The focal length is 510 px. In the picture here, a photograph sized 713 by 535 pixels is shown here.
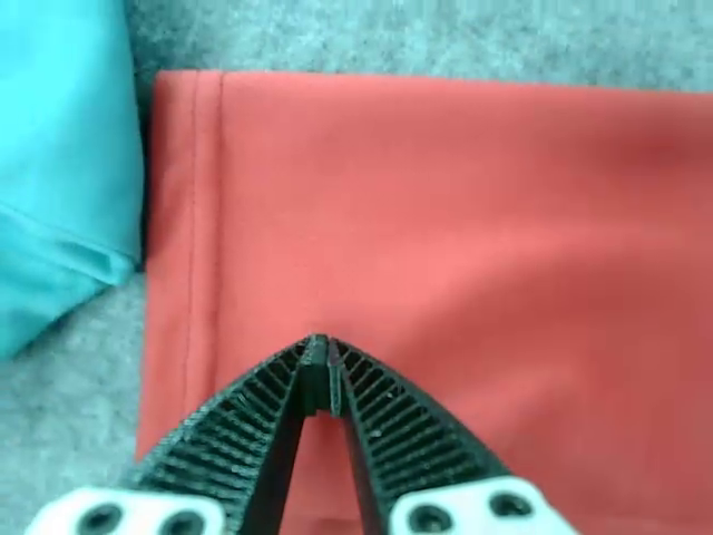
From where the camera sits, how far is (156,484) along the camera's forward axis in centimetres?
8.1

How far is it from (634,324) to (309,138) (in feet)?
0.309

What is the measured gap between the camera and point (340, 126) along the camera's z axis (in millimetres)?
129

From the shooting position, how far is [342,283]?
0.424 ft

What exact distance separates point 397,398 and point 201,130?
0.273 ft

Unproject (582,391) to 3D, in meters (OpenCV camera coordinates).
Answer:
(0.059, 0.032, 0.127)

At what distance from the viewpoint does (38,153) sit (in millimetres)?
106

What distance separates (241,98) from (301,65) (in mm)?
20

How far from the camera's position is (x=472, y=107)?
129 millimetres

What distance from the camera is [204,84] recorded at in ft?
0.431

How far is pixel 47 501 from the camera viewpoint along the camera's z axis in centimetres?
13.6

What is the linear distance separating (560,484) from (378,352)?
0.055m

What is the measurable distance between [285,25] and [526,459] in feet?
0.425

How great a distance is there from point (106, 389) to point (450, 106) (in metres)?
0.117

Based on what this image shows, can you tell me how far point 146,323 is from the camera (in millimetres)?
129

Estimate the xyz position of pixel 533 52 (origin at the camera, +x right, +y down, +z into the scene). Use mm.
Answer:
(51, -57, 138)

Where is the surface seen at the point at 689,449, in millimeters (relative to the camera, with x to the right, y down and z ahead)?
(86, 46, 126)

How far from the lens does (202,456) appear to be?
8.7 centimetres
